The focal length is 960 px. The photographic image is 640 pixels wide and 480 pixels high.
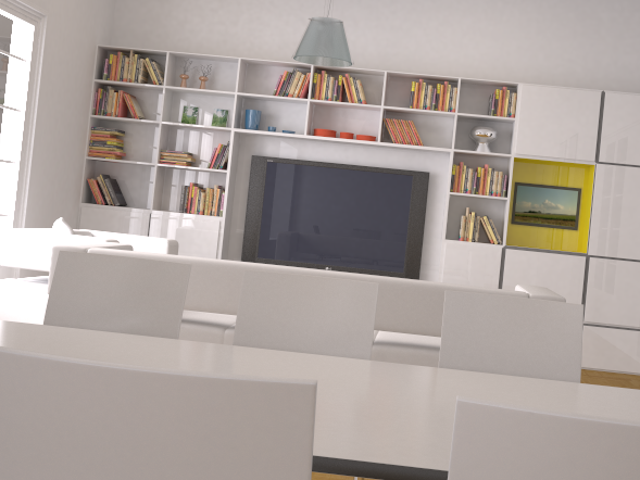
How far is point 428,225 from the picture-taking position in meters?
8.87

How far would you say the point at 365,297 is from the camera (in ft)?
10.9

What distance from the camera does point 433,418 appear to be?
214 centimetres

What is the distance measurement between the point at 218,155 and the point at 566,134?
315cm

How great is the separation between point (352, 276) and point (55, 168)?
14.1 feet

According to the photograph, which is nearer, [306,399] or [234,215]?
[306,399]

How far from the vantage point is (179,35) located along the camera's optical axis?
9200 mm

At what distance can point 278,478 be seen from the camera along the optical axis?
1.35 metres

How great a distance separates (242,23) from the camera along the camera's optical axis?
9132mm

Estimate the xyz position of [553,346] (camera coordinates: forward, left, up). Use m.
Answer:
(3.23, -0.79, -0.36)

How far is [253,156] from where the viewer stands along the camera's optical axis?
897 cm

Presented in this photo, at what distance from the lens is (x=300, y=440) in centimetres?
133

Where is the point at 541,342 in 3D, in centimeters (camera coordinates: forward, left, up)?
(324, -75, -35)

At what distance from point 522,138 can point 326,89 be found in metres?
1.82

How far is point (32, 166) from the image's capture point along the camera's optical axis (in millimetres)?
7829

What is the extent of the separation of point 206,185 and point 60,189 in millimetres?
1348

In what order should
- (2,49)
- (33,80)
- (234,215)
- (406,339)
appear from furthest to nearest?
(234,215)
(33,80)
(2,49)
(406,339)

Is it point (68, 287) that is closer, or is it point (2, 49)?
point (68, 287)

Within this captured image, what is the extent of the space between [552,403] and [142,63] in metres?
7.15

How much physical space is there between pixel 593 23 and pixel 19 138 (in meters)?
5.16

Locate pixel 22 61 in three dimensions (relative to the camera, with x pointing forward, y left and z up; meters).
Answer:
(7.54, 2.30, 1.39)

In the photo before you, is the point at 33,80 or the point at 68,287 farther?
the point at 33,80

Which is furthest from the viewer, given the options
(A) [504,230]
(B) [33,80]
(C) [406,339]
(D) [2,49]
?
(A) [504,230]
